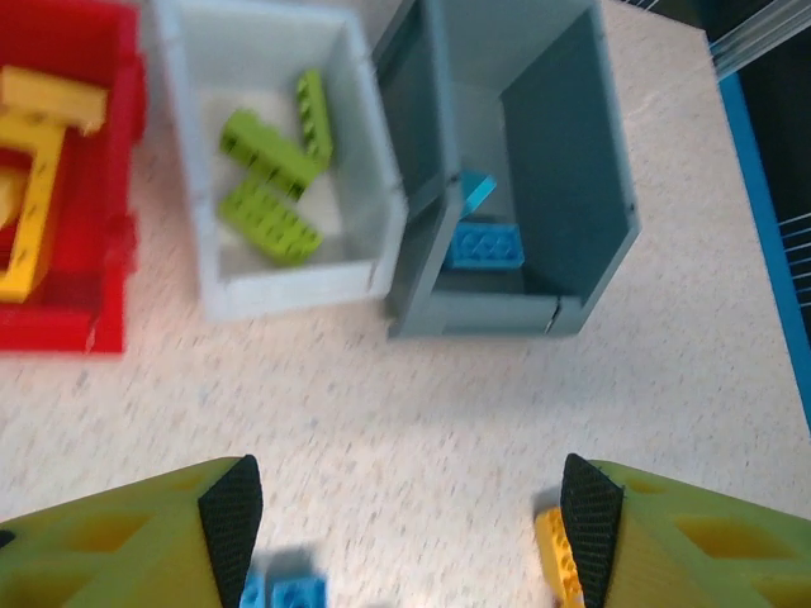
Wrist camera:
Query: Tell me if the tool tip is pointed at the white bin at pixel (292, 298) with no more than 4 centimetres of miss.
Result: no
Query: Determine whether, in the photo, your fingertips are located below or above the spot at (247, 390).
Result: below
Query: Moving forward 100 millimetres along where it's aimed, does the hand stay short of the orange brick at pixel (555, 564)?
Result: yes
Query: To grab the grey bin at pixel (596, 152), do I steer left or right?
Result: right
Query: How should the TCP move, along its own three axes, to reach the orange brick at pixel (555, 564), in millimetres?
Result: right: 106 millimetres / down: 263 millimetres / forward: 169 millimetres
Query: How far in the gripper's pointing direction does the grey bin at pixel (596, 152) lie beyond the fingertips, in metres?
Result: 0.304 metres
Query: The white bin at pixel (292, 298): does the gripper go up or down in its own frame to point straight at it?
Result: down
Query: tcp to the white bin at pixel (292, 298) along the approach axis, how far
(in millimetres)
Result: 201 millimetres
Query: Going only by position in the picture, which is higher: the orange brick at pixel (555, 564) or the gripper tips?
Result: the gripper tips
